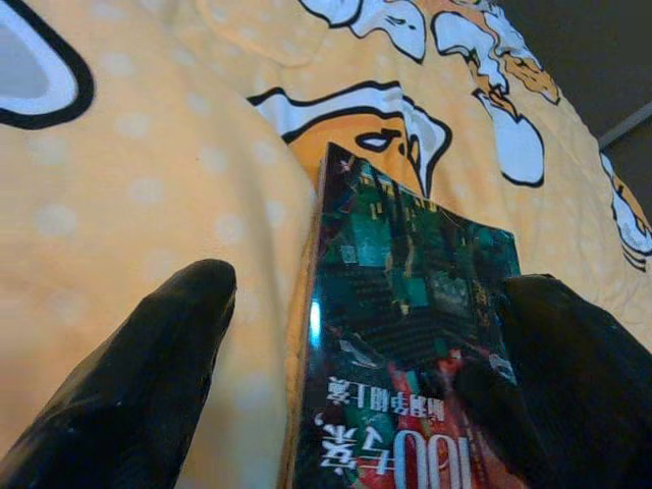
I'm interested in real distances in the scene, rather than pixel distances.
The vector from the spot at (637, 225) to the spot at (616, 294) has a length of 17cm.
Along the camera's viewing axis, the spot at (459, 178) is 29cm out.
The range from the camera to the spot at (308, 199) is 18cm.
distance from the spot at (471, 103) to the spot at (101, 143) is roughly 32cm
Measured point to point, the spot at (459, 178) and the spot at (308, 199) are 15cm apart.
